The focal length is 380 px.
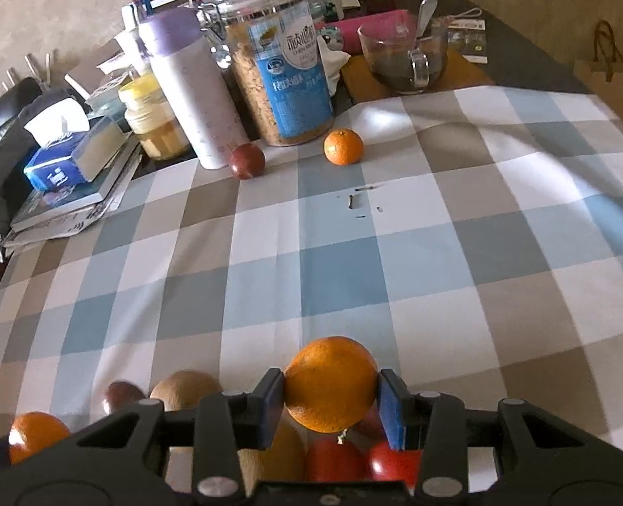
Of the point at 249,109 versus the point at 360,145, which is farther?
the point at 249,109

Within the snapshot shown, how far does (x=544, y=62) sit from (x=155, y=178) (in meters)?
0.577

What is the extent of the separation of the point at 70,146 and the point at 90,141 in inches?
1.22

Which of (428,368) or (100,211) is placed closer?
(428,368)

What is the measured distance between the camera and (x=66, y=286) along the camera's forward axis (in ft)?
1.238

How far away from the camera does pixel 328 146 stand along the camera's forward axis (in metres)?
0.361

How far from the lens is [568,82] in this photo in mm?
399

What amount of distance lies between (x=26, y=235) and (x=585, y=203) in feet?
2.351

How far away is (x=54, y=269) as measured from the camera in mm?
407

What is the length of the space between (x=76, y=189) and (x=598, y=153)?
662mm

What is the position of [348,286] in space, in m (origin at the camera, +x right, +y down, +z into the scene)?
(0.027, 0.025, 0.282)

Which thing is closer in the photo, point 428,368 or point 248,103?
point 428,368

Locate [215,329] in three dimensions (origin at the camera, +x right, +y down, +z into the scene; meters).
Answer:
(-0.075, 0.059, 0.287)

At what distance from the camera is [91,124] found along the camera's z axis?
18.43 inches

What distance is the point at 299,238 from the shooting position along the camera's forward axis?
0.325 meters

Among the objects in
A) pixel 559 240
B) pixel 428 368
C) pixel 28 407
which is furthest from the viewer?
pixel 28 407

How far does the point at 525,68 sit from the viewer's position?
435 millimetres

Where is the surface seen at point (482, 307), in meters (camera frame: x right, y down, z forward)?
(0.117, 0.036, 0.242)

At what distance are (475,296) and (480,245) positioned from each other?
4.7cm

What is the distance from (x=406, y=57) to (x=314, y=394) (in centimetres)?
34.5

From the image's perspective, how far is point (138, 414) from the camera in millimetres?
78

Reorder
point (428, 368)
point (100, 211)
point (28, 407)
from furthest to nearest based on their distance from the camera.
point (100, 211) > point (28, 407) > point (428, 368)

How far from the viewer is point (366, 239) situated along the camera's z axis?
30.6 centimetres
